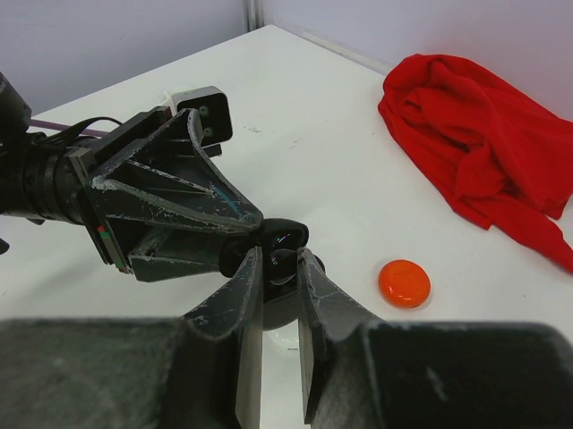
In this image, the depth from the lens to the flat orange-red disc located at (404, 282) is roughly 33 centimeters.
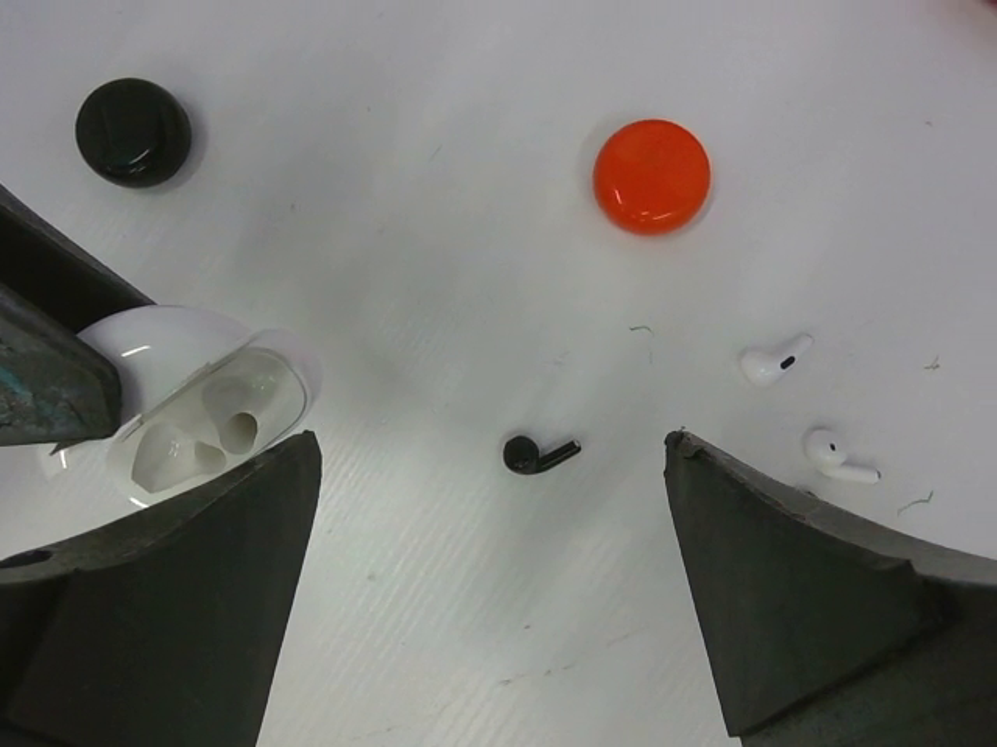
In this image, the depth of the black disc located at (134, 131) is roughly 27 centimeters.
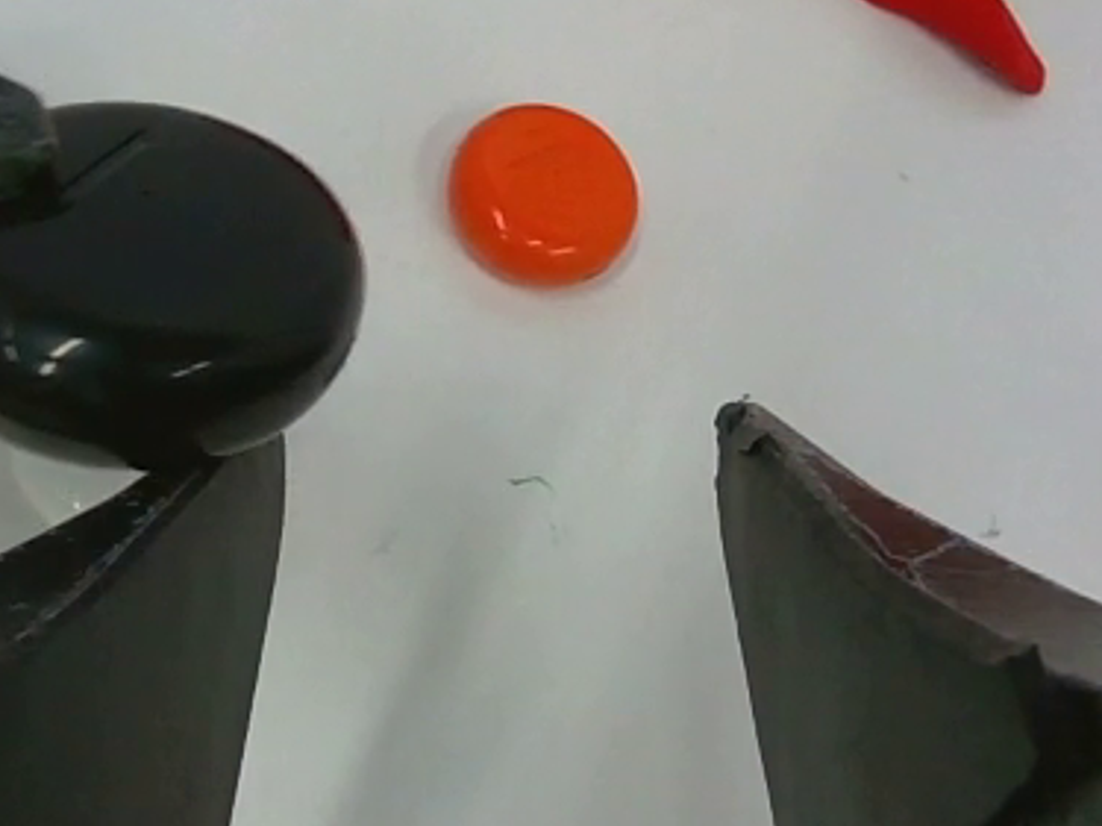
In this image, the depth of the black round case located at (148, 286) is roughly 11 centimeters.
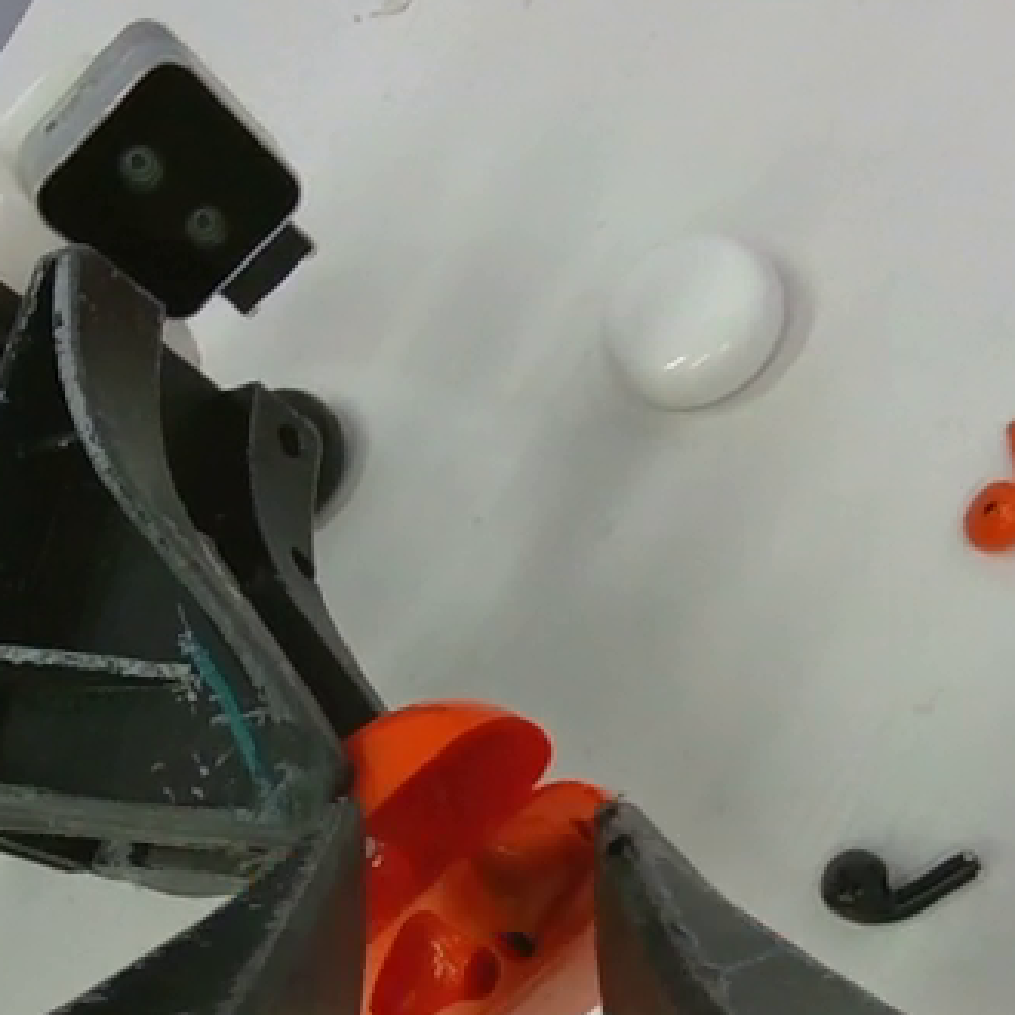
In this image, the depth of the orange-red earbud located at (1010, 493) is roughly 26 centimeters.
